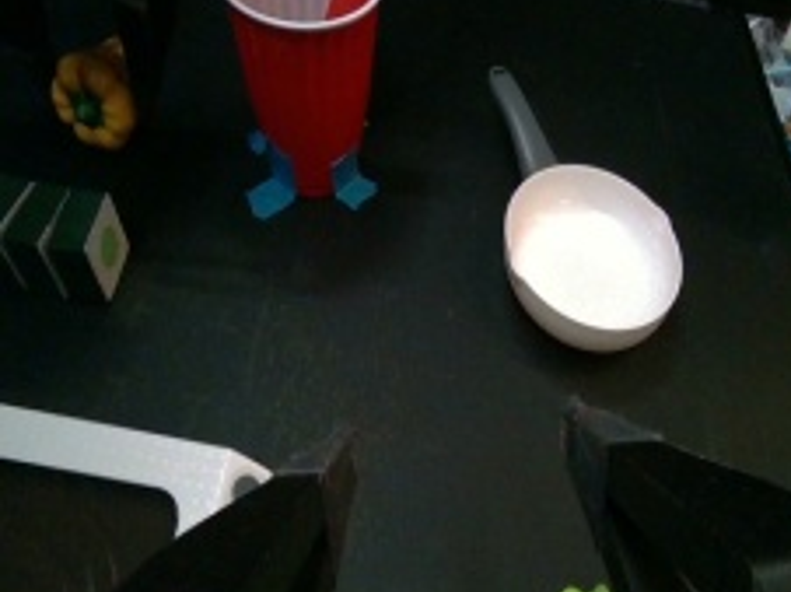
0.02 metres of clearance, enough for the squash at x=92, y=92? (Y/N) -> N
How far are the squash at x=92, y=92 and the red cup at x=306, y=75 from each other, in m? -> 0.159 metres
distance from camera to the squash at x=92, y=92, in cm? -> 36.2 centimetres
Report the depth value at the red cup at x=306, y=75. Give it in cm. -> 32.3 centimetres
